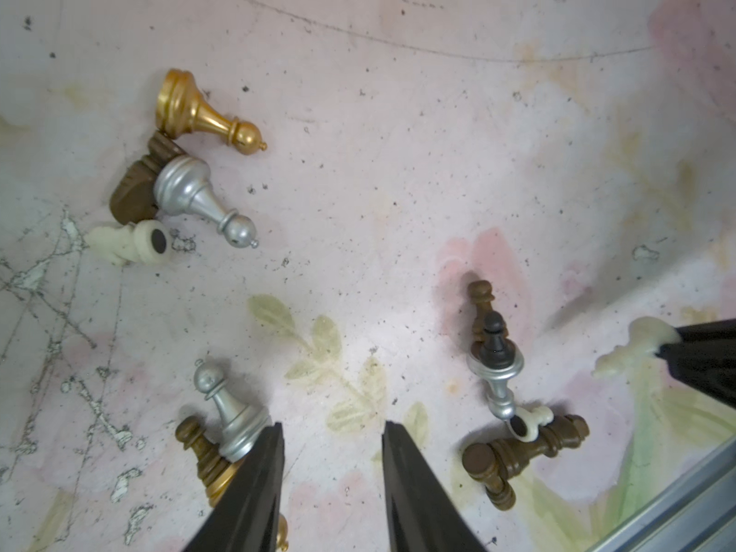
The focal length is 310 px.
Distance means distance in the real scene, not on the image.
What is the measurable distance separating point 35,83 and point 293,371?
161 mm

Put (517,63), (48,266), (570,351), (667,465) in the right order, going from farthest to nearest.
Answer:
(667,465) → (570,351) → (517,63) → (48,266)

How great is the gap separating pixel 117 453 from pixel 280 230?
124mm

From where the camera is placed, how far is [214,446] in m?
0.13

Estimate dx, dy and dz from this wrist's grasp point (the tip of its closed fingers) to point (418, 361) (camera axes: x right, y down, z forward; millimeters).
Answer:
(36, -7, 72)

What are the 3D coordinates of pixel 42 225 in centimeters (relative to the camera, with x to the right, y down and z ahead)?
(-14.0, -2.0, 11.7)

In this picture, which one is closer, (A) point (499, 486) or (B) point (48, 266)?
(B) point (48, 266)

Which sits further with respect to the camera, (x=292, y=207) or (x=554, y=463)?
(x=554, y=463)

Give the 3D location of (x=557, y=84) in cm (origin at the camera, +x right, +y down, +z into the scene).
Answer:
(9.8, -9.4, 17.2)

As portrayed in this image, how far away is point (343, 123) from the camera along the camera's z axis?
0.477ft

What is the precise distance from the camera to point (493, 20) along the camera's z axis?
15.9cm

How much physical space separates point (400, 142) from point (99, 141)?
13.5 cm

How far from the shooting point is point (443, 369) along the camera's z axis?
17.2 cm

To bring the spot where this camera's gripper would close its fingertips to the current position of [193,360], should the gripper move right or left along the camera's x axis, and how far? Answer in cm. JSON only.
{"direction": "left", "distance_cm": 7.2}

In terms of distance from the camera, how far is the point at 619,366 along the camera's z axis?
174 millimetres

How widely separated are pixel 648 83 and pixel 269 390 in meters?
0.25

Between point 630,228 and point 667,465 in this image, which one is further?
point 667,465

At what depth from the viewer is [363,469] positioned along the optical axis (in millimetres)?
166

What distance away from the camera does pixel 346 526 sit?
0.17 meters

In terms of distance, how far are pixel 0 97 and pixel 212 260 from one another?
0.339ft

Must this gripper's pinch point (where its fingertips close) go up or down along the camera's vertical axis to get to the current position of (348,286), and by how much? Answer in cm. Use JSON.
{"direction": "up", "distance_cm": 4.4}

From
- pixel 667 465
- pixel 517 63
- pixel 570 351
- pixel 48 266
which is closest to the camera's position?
pixel 48 266

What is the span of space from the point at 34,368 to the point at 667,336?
28.6 centimetres

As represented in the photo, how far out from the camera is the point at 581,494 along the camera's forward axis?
0.20 meters

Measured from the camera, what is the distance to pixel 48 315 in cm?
12.1

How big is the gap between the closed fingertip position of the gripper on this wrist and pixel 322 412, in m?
0.07

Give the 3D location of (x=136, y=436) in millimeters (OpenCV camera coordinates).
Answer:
(-109, 70, 135)
